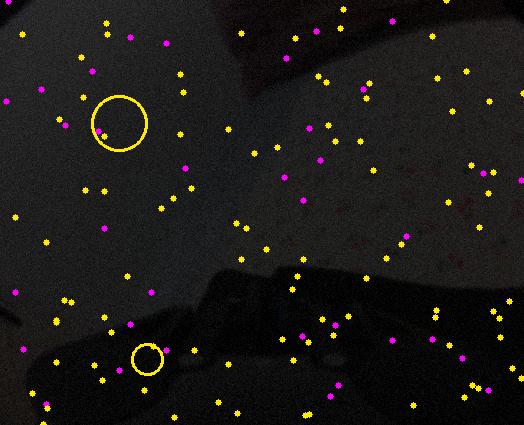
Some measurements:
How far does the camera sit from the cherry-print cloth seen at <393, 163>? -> about 215 mm
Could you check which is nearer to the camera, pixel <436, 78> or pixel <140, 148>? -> pixel <436, 78>
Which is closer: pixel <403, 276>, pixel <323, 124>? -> pixel <403, 276>
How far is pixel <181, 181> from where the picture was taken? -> about 1097 mm
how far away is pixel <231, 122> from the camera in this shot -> about 1188 mm
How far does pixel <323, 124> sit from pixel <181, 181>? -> about 911 mm
